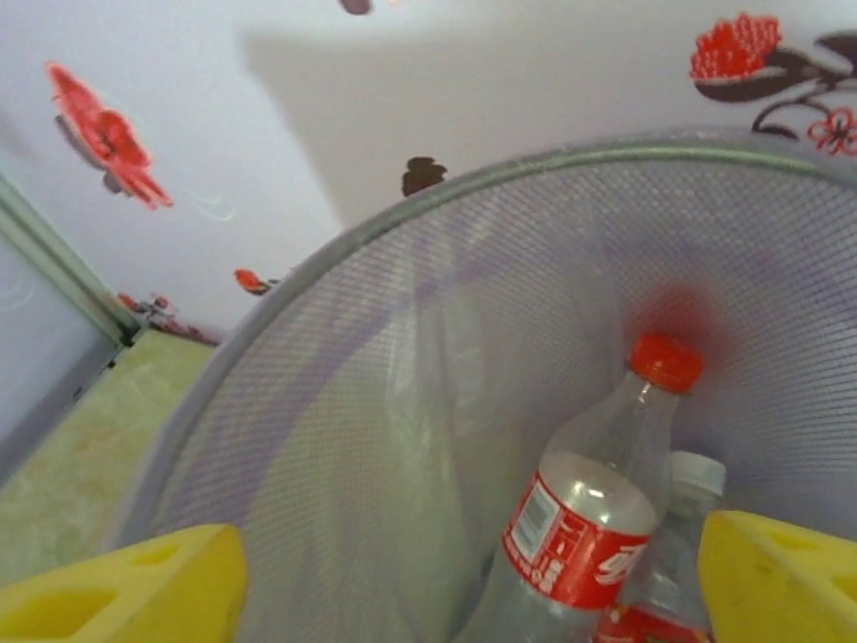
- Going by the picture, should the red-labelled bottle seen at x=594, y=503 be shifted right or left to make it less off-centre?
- left
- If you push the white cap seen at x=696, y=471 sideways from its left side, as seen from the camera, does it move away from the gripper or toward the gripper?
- away from the gripper
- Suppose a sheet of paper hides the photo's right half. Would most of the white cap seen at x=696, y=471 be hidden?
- yes
